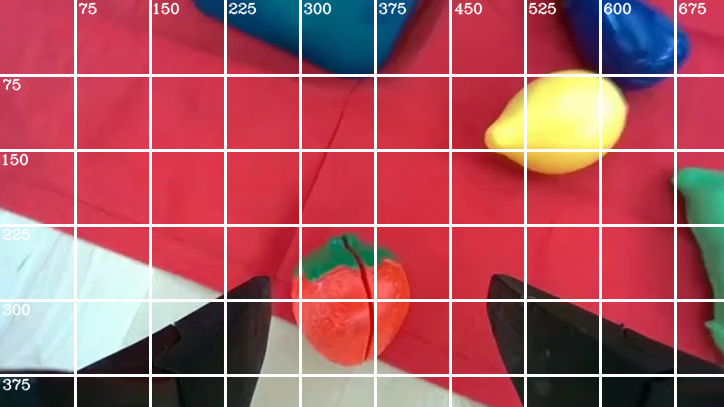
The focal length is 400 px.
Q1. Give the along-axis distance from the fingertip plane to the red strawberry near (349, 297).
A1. 0.015 m

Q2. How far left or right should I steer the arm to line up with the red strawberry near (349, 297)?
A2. 0.005 m to the left

